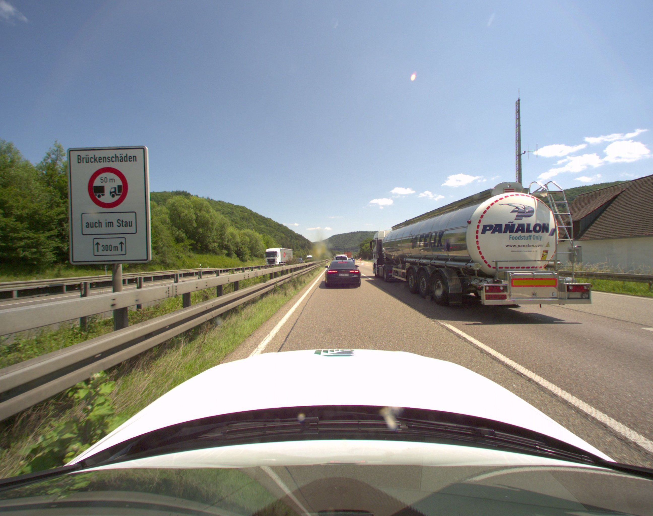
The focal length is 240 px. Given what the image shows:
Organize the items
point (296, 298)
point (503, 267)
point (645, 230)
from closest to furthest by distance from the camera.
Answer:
point (503, 267)
point (296, 298)
point (645, 230)

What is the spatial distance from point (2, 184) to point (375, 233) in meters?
30.9

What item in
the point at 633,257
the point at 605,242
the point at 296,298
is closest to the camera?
the point at 296,298

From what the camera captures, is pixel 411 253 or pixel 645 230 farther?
pixel 645 230

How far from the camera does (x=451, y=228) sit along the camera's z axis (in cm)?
722

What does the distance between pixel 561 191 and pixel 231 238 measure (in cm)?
6052

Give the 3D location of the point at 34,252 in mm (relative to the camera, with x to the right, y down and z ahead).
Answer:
(-23078, -299, 19037)

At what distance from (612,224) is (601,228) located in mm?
611

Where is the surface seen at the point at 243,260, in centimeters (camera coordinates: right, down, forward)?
(-2342, 96, 6525)

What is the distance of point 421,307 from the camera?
7322 mm

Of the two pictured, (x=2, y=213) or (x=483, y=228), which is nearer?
(x=483, y=228)

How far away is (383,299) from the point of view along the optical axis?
869 cm

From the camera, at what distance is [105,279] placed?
68.9 ft

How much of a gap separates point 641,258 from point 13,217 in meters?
44.3

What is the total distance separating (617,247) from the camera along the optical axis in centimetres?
1606

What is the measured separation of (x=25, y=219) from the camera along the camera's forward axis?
19.4 metres

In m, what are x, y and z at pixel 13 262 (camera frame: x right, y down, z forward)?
(-25.90, 0.49, 19.92)

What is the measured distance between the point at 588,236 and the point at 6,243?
139ft

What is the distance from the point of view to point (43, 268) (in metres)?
20.2

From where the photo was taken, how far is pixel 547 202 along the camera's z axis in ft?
18.7

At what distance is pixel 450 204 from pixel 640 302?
6529mm

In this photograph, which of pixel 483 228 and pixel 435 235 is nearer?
pixel 483 228

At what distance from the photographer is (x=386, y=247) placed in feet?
50.8
